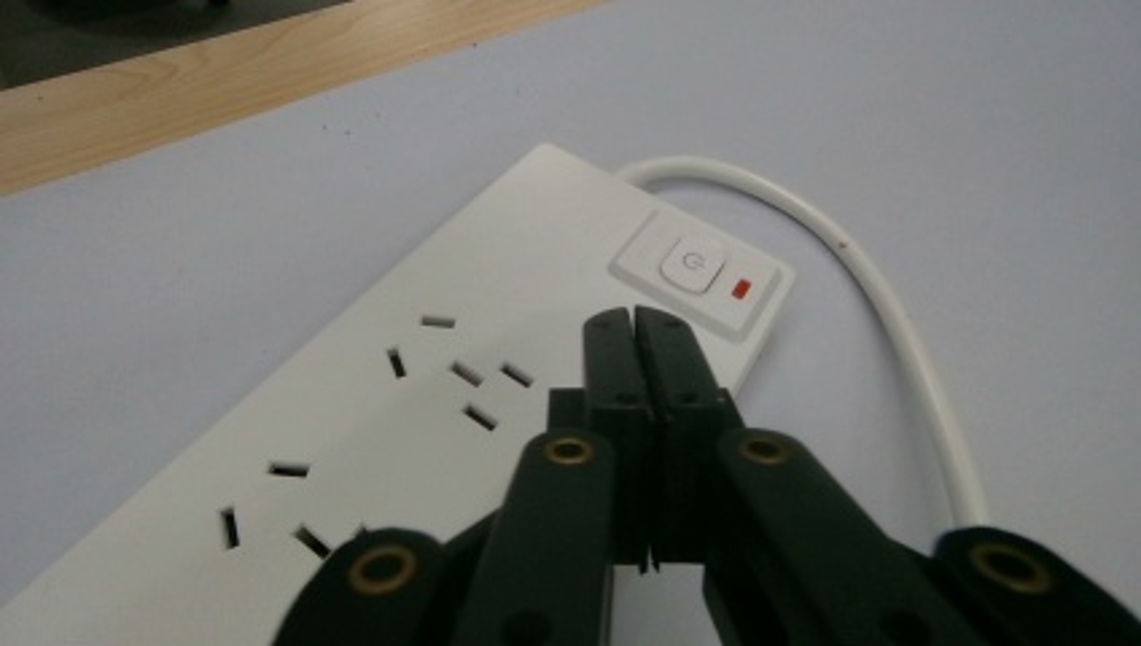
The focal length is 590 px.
The white power strip at (375, 437) and the switch at (695, 259): which is further from the camera?
the switch
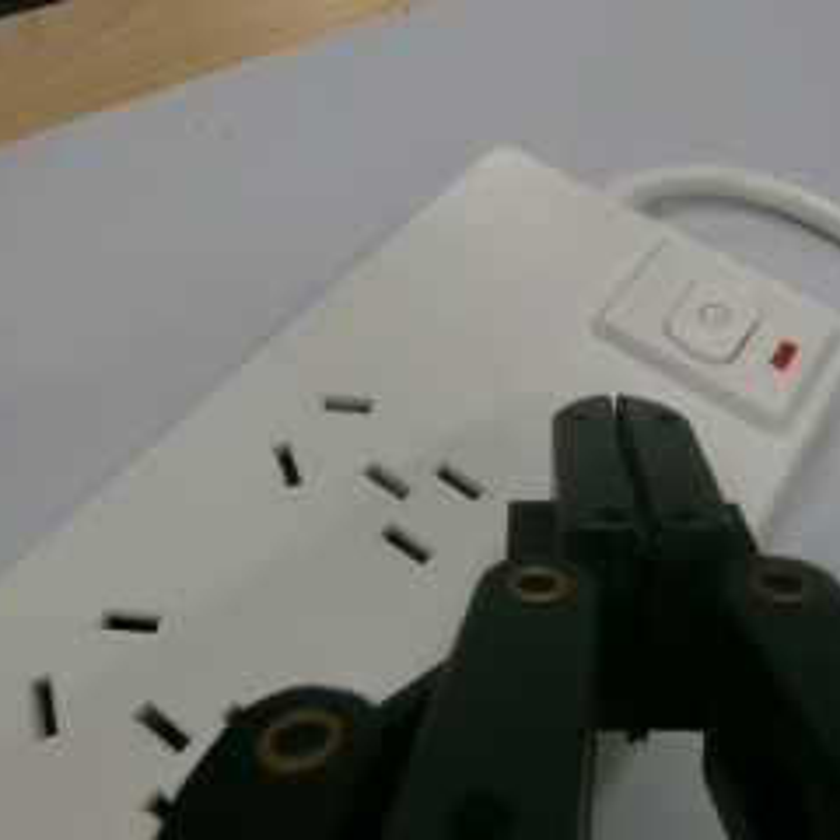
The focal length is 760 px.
The white power strip at (271, 561) and the switch at (719, 313): which is further from the camera?
the switch
